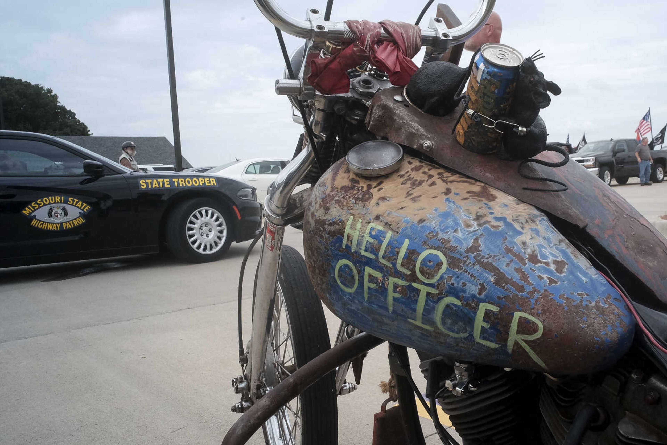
### I need the width of the brake cable at (299, 101).
0.8 centimeters

### What would a ruler say the metal fuel cap at (375, 158) is, lengthwise?
8.3 centimeters

### Planning a pinch grasp on the beer can at (488, 95): how wide is it?
6.4 centimeters

### I'm curious how wide the rusty motorcycle fuel tank at (458, 273) is.
23.4 centimeters

### The front fork at (270, 259) and the black rat figurine at (528, 113): which one is nearer to the camera?
the black rat figurine

